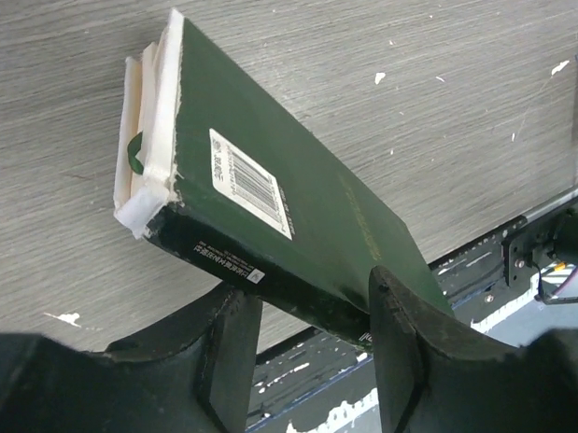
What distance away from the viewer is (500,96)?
1.235 feet

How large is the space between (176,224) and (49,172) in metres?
0.189

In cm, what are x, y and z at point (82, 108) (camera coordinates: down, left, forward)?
(-6.1, 11.7, 23.9)

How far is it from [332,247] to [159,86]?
76mm

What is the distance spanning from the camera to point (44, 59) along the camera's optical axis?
225mm

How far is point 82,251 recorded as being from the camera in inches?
10.31

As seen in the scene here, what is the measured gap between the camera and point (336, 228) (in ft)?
0.529

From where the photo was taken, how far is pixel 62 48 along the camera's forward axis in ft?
0.744

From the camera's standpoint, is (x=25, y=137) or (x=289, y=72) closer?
(x=25, y=137)

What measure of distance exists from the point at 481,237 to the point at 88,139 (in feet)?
1.254

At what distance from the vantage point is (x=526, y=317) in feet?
1.687

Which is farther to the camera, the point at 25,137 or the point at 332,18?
the point at 332,18

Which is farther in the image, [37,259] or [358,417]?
[358,417]

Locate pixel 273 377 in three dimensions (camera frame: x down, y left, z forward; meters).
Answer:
(0.142, 0.013, 0.355)

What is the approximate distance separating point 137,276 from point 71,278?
0.039m

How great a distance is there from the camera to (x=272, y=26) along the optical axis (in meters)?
0.269

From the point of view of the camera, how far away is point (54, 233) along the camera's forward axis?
0.828 ft

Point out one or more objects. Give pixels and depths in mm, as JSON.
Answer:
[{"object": "dark green book", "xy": [298, 209], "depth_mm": 141}]
